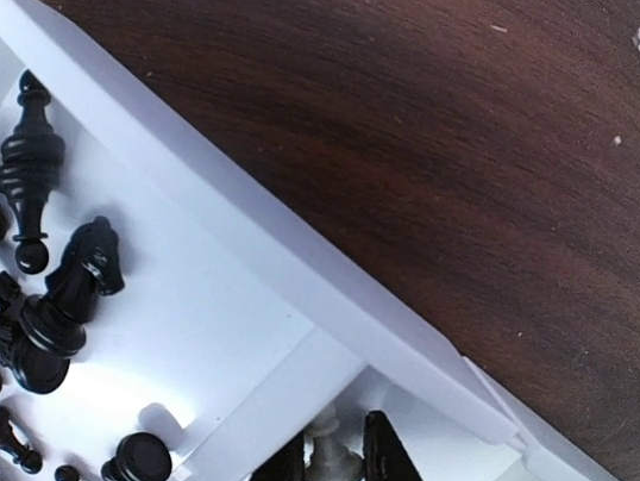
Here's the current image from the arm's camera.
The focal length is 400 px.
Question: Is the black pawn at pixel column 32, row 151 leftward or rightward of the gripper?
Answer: The answer is left.

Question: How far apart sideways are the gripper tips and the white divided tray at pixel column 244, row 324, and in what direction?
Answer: 2.1 cm left, roughly.

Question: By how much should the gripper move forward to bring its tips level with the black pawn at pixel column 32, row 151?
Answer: Looks like 0.6 cm.

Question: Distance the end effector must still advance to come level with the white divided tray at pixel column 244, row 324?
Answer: 0.9 cm forward.

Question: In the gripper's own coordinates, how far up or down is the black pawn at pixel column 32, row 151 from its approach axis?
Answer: The gripper should go 7.1 cm up.

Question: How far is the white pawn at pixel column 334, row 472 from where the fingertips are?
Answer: roughly 1.2 cm

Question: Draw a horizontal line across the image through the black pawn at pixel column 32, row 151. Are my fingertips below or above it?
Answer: In the image, the fingertips are below the black pawn at pixel column 32, row 151.

